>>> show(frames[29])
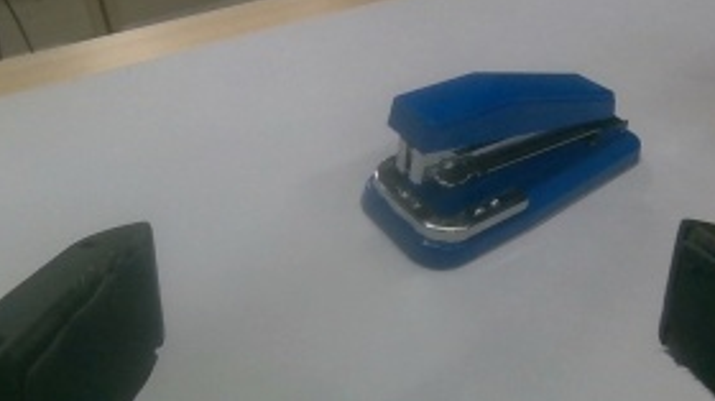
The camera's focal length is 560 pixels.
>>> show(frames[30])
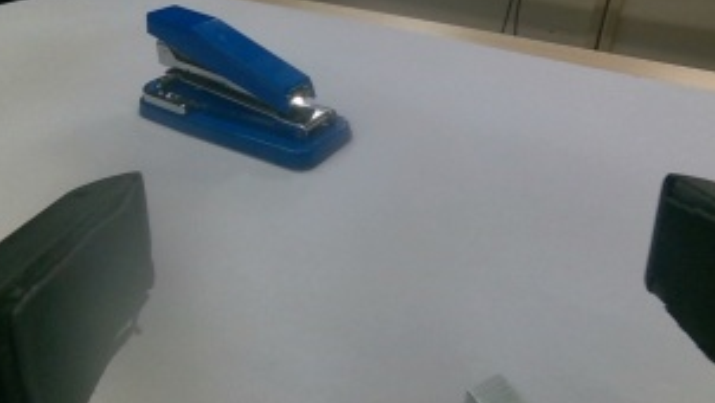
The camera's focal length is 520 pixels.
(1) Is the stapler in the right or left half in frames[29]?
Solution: right
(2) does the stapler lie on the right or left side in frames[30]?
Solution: left
